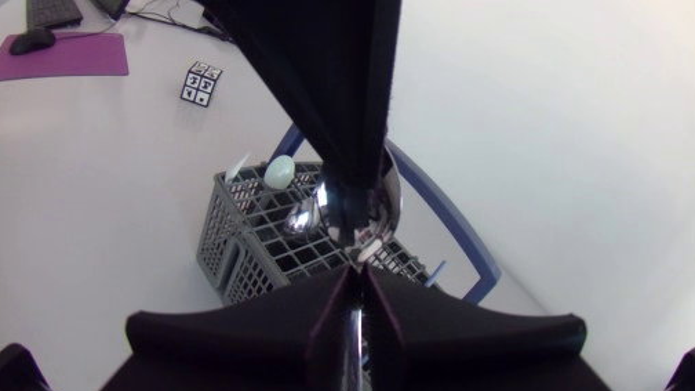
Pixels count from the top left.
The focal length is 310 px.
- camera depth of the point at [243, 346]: 40 millimetres
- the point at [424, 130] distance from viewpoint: 756 millimetres
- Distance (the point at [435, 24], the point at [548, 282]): 700 millimetres
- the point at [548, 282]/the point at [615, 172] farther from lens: the point at [548, 282]
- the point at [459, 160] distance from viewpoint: 719 millimetres
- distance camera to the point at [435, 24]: 679 millimetres
